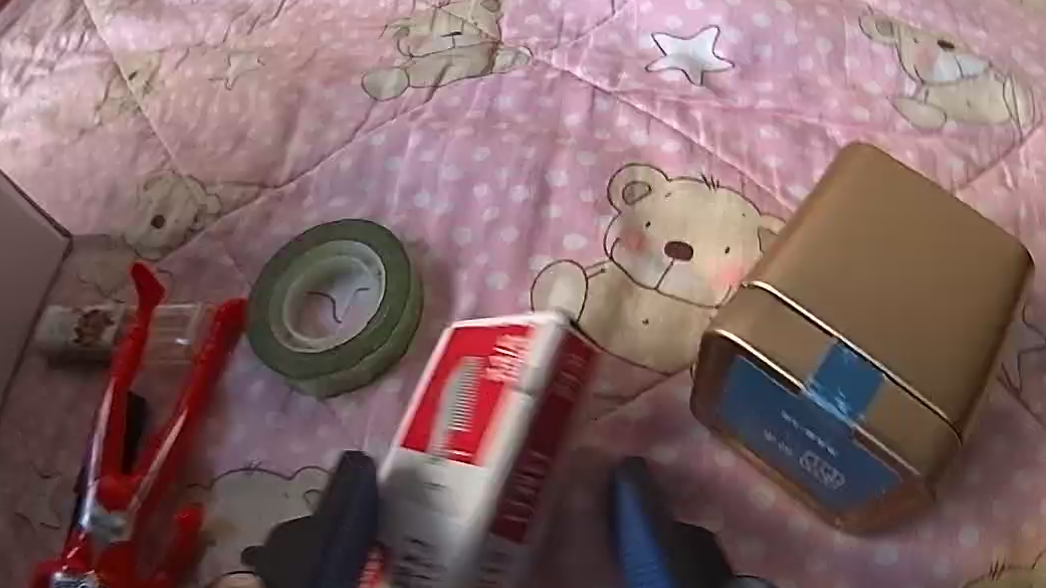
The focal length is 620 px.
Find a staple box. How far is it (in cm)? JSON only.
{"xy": [487, 481], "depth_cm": 10.2}
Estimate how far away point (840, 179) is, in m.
0.096
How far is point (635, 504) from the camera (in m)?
0.100
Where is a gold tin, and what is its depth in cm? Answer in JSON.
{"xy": [869, 341], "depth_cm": 8.2}
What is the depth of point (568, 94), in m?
0.183
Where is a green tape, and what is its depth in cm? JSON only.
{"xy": [342, 311], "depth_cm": 16.1}
